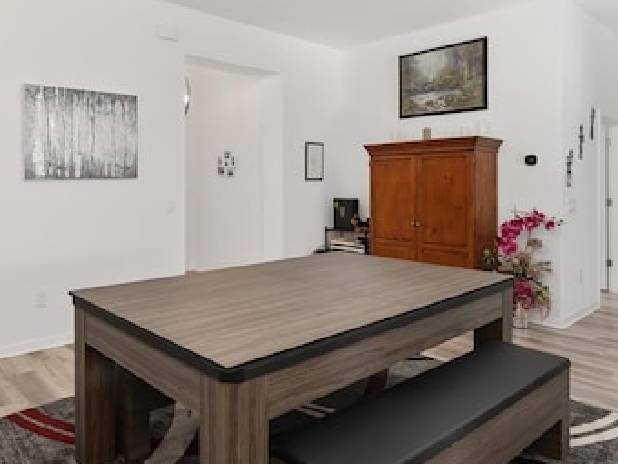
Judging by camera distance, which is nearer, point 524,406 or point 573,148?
point 524,406

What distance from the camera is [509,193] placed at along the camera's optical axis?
493 centimetres

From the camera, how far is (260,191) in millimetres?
5612

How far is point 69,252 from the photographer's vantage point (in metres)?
3.54

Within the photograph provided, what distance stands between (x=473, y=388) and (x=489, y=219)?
300 cm

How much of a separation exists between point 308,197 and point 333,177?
50 centimetres

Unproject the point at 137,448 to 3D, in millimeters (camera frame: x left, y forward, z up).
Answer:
(796, 2202, -984)

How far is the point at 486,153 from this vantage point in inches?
186

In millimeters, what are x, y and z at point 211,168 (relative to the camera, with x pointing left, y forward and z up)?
(1299, 6235, 845)

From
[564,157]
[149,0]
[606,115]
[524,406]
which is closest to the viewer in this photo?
[524,406]

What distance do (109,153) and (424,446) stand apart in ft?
10.2

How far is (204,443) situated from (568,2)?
15.7ft

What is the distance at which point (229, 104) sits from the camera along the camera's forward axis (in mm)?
5859

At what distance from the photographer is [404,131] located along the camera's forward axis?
18.0 feet

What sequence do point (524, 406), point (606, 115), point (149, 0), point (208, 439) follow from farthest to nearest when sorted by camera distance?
point (606, 115), point (149, 0), point (524, 406), point (208, 439)

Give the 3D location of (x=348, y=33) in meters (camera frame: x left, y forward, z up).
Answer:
(-0.39, 5.31, 2.16)

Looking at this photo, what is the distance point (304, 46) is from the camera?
5.51 meters

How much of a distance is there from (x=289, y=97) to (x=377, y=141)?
111 centimetres

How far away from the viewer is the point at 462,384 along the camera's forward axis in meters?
2.12

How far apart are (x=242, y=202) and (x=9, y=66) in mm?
3190

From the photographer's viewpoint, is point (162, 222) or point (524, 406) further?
point (162, 222)

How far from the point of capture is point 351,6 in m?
4.47

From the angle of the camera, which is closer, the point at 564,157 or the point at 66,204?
the point at 66,204
